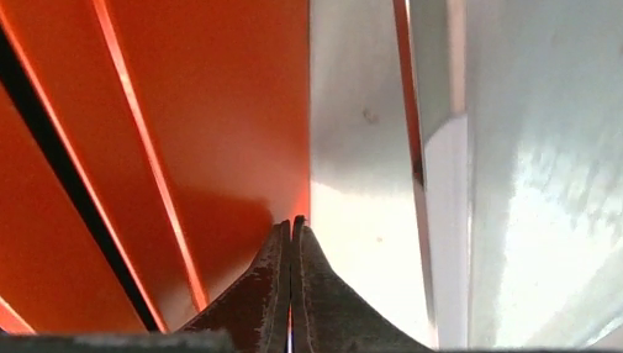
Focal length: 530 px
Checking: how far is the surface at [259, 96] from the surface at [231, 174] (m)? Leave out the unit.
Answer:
0.020
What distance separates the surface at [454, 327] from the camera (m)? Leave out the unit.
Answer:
0.170
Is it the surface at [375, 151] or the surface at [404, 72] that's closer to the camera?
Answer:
surface at [404, 72]
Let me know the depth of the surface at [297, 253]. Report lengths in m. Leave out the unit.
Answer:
0.117
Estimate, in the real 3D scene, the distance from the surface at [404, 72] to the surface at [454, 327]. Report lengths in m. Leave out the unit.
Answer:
0.095
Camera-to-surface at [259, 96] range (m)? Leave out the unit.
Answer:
0.119
